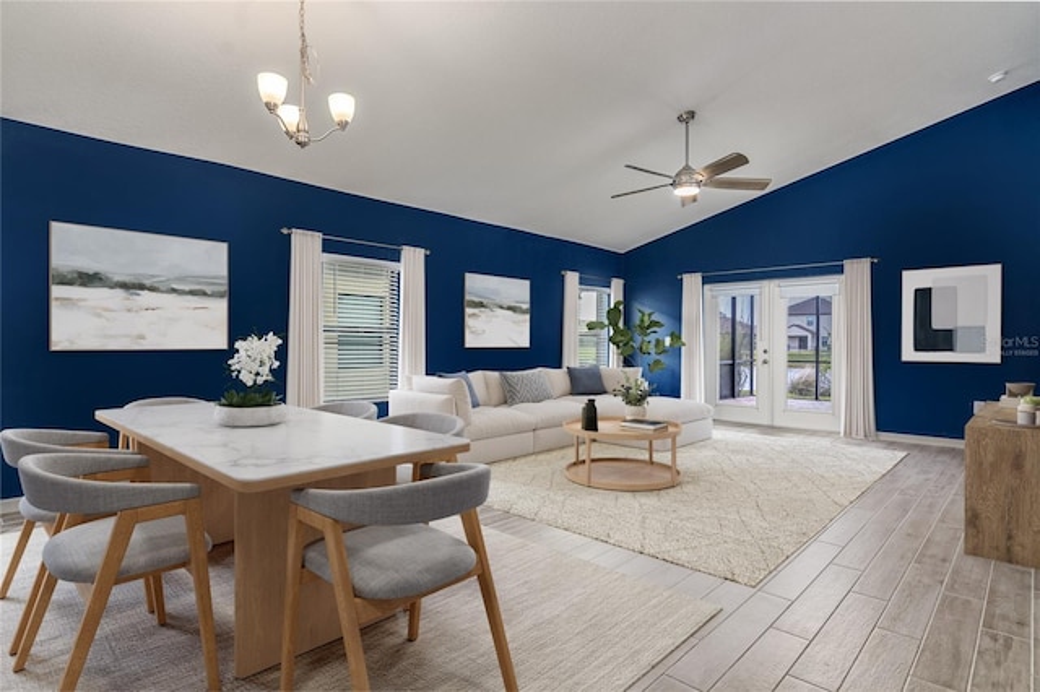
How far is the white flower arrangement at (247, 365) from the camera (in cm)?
236.7
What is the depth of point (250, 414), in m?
2.297
